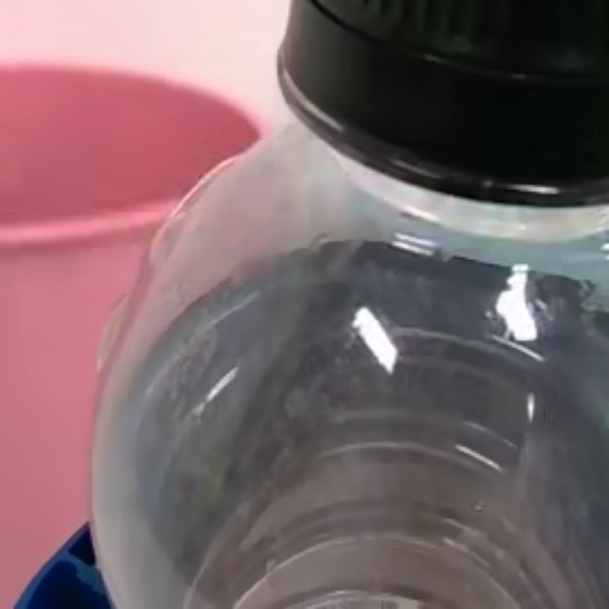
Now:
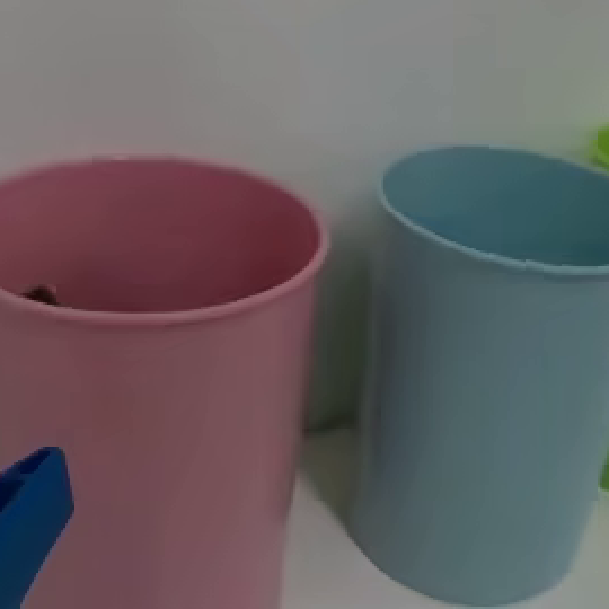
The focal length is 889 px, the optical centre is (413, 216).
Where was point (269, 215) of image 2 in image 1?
[219, 143]
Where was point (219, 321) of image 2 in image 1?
[47, 248]
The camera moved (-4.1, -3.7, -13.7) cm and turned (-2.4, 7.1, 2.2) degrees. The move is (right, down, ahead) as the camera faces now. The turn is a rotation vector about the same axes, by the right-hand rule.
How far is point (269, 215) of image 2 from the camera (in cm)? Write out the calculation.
Match in image 1: (219, 143)
Lens distortion: small
With the camera's turn undone = (219, 143) rotated by (2.4, -7.1, -2.2) degrees = (95, 112)
Disparity in x = 95 − 269 = -174 px
Pixels from centre = 95 − 413 = -318 px
Depth = (focal length × move right − pixels from centre × move ahead) ÷ disparity = (889 × (-4.1) − (-318) × (-13.7)) ÷ (-174) = (-3644.9 − 4356.6) ÷ (-174) = -8001.5 ÷ (-174) = 46.0 cm
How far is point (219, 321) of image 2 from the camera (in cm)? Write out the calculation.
Match in image 1: (47, 248)
Lens distortion: small
With the camera's turn undone = (47, 248) rotated by (2.4, -7.1, -2.2) degrees = (-88, 229)
Disparity in x = -88 − 219 = -307 px
Pixels from centre = -88 − 413 = -501 px
Depth = (focal length × move right − pixels from centre × move ahead) ÷ disparity = (889 × (-4.1) − (-501) × (-13.7)) ÷ (-307) = (-3644.9 − 6863.7) ÷ (-307) = -10508.6 ÷ (-307) = 34.2 cm
